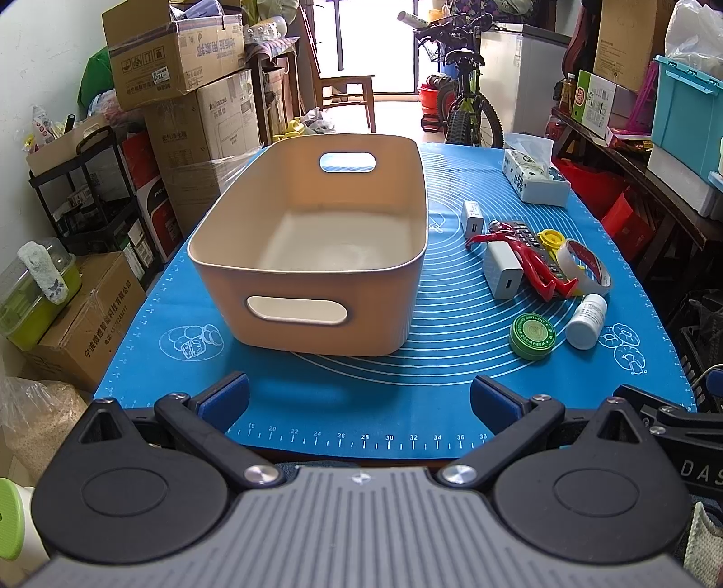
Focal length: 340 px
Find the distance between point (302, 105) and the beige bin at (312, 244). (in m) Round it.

1.89m.

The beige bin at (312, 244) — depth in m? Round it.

0.44m.

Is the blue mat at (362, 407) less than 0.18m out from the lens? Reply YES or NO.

NO.

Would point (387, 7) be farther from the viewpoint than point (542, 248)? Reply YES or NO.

YES.

